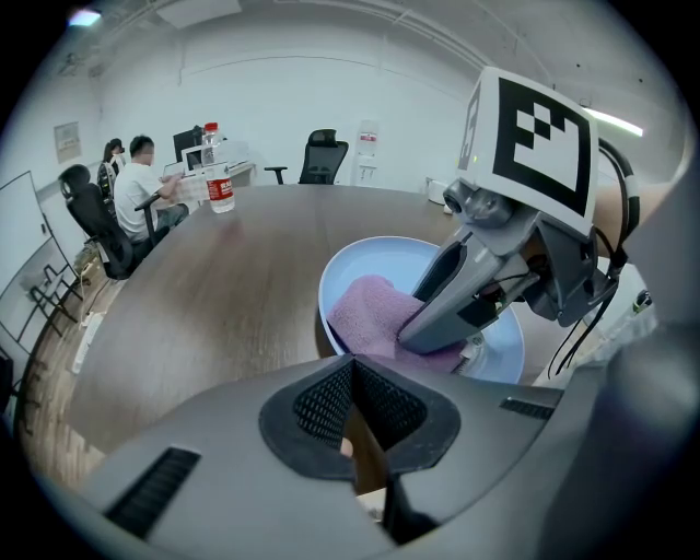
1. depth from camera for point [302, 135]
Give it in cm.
189.5 cm
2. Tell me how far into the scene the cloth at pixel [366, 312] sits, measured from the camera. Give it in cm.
13.4 cm
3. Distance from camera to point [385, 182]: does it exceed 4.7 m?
no
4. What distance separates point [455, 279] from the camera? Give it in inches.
3.7 in
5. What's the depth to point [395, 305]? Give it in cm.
13.5 cm
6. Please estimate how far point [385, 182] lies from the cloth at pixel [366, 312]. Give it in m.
2.849 m
